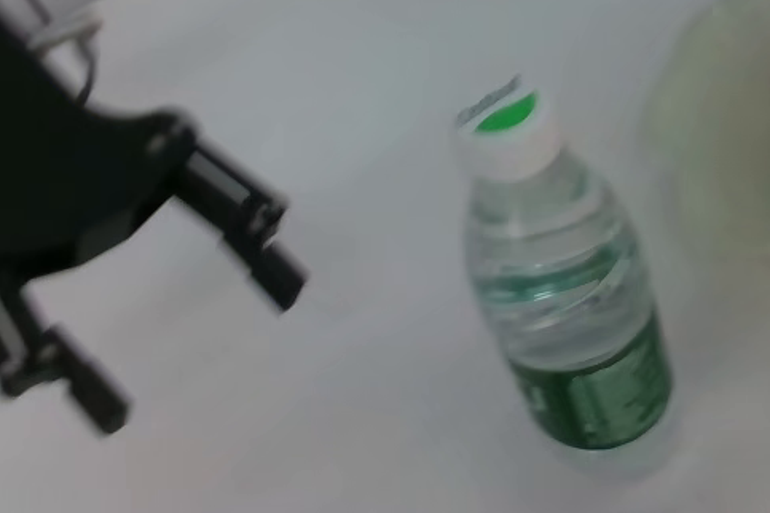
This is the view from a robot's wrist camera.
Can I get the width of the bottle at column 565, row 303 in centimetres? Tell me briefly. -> About 5.7 cm, judging by the image.
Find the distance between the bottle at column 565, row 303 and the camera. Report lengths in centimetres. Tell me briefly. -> Estimated at 30.7 cm.
